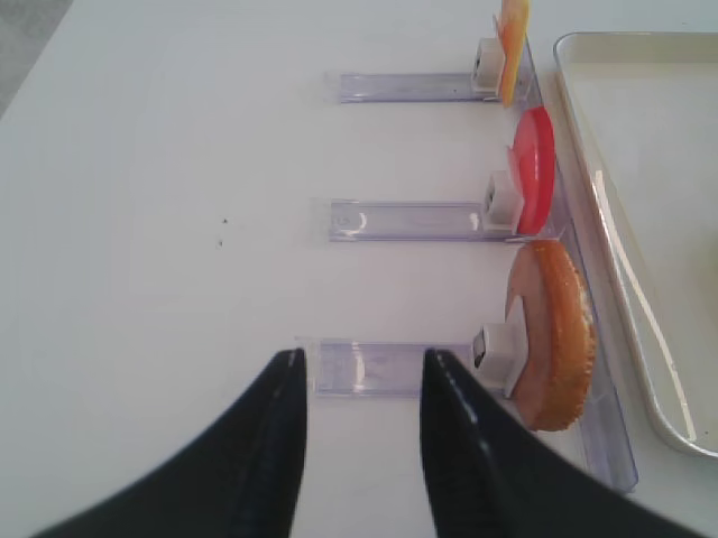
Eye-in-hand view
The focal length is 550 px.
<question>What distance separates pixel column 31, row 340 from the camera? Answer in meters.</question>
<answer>0.312</answer>
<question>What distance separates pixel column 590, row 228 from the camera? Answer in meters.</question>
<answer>0.330</answer>
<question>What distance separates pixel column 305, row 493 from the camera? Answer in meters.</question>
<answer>0.254</answer>
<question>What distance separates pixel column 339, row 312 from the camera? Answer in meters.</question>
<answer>0.309</answer>
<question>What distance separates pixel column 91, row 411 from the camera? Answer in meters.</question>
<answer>0.284</answer>
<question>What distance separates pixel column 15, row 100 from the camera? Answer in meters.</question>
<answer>0.444</answer>
